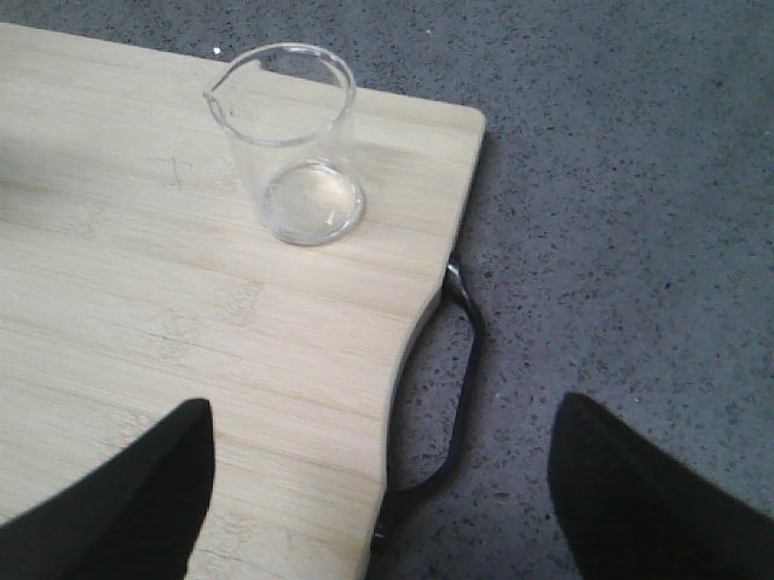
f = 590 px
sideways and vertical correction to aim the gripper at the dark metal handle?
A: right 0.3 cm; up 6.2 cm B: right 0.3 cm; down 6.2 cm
B

